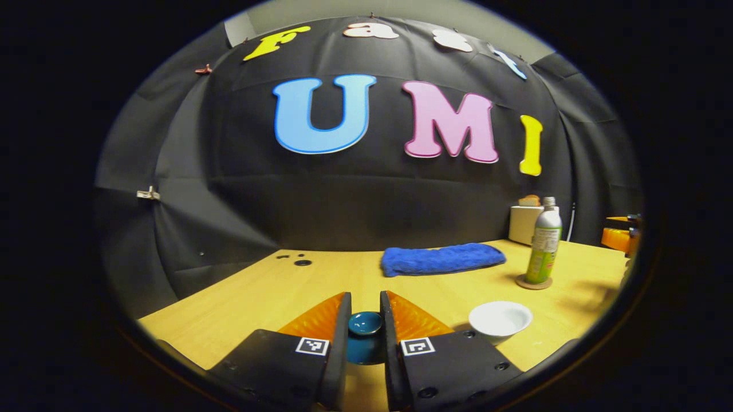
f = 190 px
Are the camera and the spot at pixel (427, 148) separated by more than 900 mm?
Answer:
No.
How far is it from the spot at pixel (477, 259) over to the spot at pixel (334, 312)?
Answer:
Close to 452 mm.
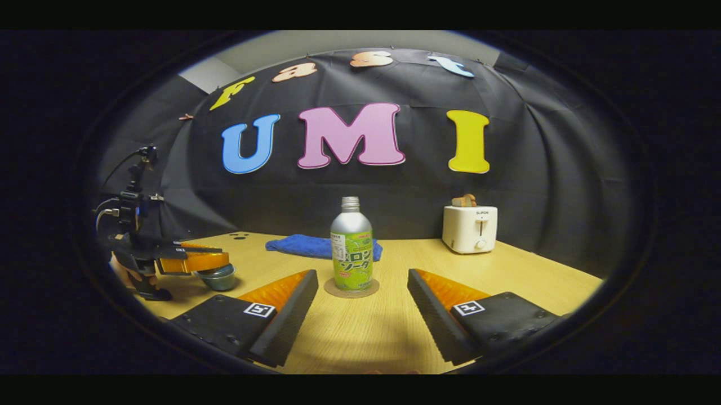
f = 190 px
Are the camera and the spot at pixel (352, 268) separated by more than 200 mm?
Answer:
Yes.
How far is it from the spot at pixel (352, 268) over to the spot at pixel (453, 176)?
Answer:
Close to 492 mm.
